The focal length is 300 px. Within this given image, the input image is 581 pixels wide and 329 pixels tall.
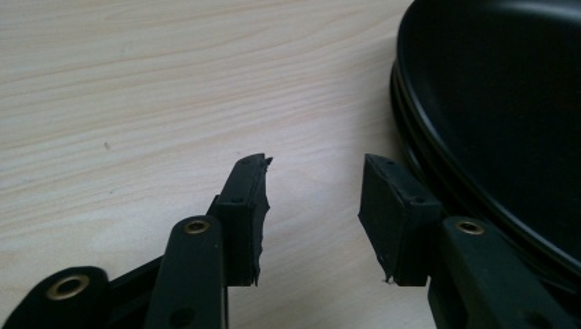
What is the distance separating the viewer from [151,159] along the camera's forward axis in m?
0.157

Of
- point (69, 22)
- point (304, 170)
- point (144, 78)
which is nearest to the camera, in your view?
point (304, 170)

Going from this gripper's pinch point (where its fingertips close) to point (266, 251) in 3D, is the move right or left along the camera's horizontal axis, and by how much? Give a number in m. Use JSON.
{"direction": "left", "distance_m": 0.021}

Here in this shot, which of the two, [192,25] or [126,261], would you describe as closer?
[126,261]

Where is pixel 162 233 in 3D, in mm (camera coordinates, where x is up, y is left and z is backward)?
(-32, 59, -137)

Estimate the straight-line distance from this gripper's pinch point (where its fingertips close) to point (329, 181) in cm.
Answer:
4.7

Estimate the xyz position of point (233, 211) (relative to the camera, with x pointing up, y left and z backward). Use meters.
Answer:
(-0.012, 0.015, -0.078)

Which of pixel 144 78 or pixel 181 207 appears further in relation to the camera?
pixel 144 78

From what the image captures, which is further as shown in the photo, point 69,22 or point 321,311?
point 69,22

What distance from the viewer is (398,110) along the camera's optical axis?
0.156 meters

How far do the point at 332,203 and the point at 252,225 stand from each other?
0.260ft

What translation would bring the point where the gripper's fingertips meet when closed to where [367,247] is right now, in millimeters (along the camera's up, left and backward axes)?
(-32, -27, -28)

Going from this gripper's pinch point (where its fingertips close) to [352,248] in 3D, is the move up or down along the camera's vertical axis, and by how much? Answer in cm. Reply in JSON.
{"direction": "down", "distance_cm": 3.2}

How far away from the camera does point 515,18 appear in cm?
20.6

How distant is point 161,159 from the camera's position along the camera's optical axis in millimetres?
158

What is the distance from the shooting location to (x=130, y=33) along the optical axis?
20.9 centimetres

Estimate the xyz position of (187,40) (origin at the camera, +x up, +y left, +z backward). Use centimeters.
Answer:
(8.8, 7.3, -21.0)

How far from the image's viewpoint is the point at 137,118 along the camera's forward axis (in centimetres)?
17.1

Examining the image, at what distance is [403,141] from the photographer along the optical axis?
15.1 centimetres

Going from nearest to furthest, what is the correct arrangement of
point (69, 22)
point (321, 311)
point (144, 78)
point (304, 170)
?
point (321, 311) < point (304, 170) < point (144, 78) < point (69, 22)

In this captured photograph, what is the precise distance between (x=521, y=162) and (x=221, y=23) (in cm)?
21.5

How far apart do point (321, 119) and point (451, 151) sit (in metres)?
0.078

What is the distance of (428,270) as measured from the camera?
0.076 m

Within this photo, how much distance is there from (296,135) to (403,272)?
0.110 m

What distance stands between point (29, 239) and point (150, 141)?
68 mm

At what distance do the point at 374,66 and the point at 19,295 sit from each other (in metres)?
0.229

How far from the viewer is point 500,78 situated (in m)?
0.189
